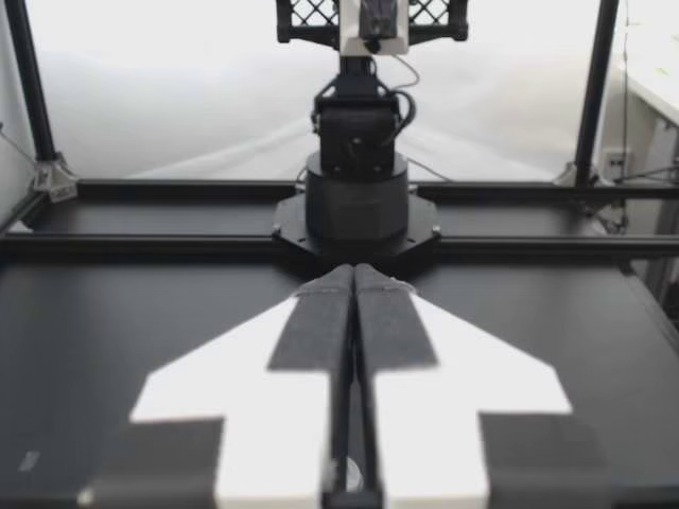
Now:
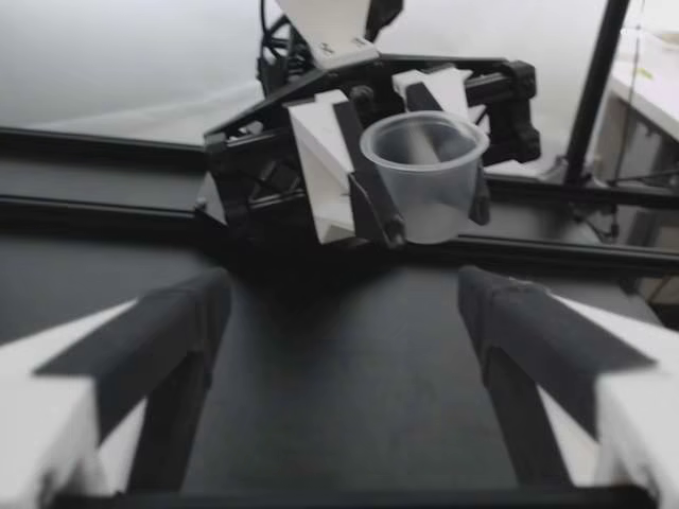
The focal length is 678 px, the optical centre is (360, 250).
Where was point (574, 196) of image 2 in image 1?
[585, 195]
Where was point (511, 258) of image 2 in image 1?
[527, 252]
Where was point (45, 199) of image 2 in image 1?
[158, 236]
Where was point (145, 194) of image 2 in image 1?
[232, 224]
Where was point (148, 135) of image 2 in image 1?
[225, 174]
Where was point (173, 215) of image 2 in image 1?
[256, 240]
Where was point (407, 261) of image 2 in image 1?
[442, 261]
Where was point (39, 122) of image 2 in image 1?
[137, 171]
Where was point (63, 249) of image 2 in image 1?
[177, 273]
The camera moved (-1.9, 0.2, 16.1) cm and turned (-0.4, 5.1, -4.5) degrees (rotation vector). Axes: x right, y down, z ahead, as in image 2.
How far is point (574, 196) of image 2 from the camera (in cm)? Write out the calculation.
Match in image 1: (585, 195)
Lens distortion: small
With the camera's turn undone = (585, 195) rotated by (0.4, -5.1, 4.5) degrees = (524, 207)
Shift in x = 524 - 574 = -50 px
Pixels from centre = 524 - 360 = 164 px
Depth = (focal length * move right - pixels from centre * move ahead) / shift = (678 * (-1.9) - 164 * 16.1) / (-50) = (-1288.2 - 2640.4) / (-50) = -3928.6 / (-50) = 78.6 cm
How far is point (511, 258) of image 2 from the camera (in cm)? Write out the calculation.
Match in image 1: (527, 252)
Lens distortion: small
With the camera's turn undone = (527, 252) rotated by (0.4, -5.1, 4.5) degrees = (464, 258)
Shift in x = 464 - 511 = -47 px
Pixels from centre = 464 - 360 = 104 px
Depth = (focal length * move right - pixels from centre * move ahead) / shift = (678 * (-1.9) - 104 * 16.1) / (-47) = (-1288.2 - 1674.4) / (-47) = -2962.6 / (-47) = 63.0 cm
